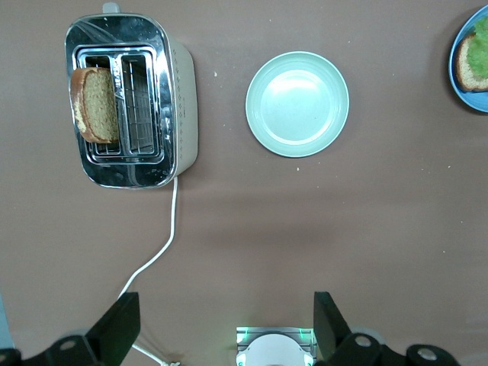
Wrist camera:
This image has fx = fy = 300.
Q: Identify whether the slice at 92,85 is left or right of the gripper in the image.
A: Left.
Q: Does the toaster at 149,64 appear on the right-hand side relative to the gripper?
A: No.
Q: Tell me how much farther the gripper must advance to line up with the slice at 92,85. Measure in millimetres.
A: 252 millimetres.
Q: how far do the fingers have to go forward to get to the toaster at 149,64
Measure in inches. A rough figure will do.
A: 11 inches.
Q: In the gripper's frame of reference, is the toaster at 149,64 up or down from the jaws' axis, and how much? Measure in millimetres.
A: Up by 210 millimetres.
